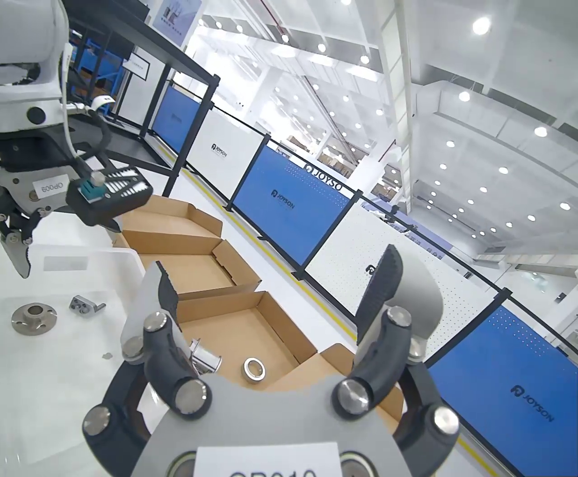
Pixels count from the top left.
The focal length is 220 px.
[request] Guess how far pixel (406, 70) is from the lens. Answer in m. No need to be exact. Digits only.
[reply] 2.57
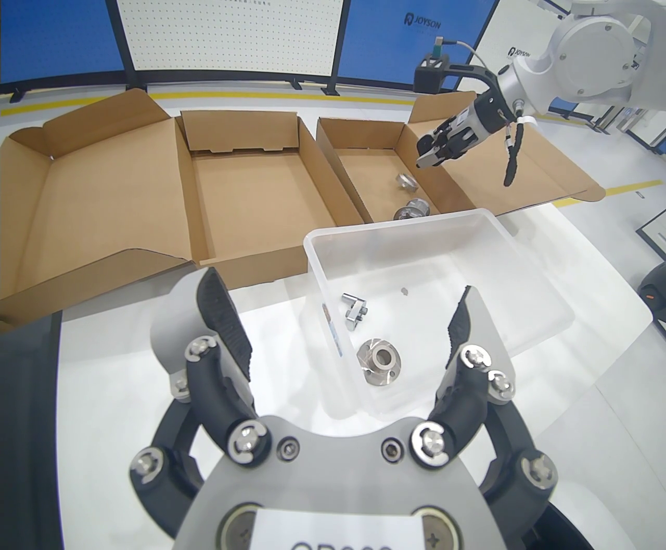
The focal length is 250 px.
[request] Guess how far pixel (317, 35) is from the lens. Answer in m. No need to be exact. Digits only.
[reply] 1.58
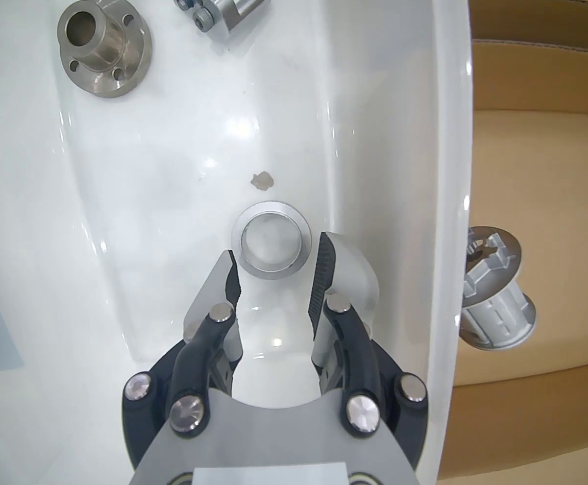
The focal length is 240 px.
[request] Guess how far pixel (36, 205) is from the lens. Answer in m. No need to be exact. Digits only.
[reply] 0.15
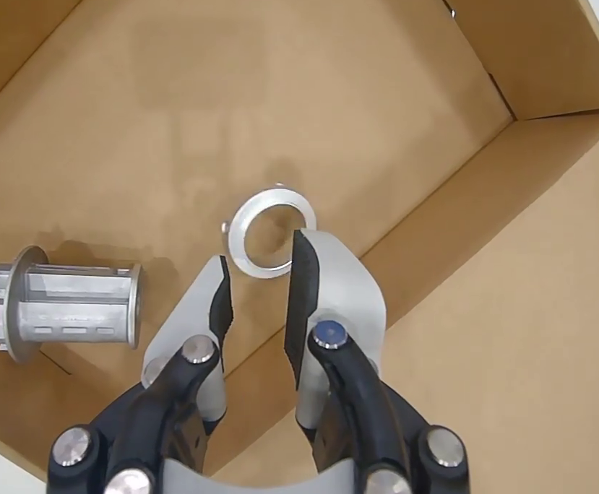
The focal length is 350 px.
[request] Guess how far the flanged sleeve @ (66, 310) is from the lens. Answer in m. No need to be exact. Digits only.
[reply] 0.16
